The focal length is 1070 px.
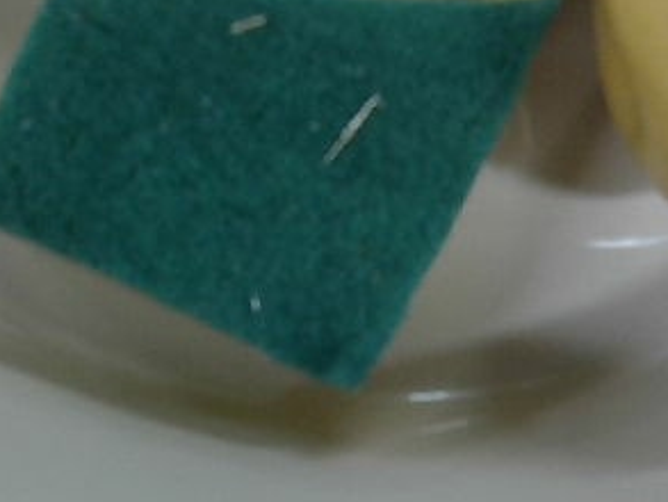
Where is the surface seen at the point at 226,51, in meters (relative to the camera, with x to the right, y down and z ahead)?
(-0.015, -0.027, 0.151)

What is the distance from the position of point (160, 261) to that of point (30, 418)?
29 mm

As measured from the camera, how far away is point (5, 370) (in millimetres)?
160

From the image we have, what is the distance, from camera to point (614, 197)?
17.2 centimetres

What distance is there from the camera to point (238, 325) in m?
0.152

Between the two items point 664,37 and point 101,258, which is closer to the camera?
point 664,37

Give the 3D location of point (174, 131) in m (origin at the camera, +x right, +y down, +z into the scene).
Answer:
(-0.022, -0.017, 0.151)

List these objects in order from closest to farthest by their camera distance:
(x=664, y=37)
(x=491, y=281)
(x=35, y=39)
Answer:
(x=664, y=37), (x=35, y=39), (x=491, y=281)

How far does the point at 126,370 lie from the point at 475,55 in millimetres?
71

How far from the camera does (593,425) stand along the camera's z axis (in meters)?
0.160

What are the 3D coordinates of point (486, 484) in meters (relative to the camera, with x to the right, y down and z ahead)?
(0.021, 0.032, 0.145)

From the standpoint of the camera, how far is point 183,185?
151 millimetres

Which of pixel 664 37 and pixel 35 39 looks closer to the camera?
pixel 664 37

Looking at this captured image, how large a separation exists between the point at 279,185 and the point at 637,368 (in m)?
0.064

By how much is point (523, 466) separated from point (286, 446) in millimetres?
35

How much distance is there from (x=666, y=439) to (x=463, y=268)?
41mm

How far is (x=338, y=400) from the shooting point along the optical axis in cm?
16.8

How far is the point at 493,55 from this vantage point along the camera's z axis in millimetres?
153

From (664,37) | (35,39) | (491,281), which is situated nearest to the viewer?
(664,37)

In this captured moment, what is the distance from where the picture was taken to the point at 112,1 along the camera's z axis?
151mm

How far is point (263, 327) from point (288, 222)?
0.60 inches

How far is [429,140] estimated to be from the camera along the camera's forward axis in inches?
5.97
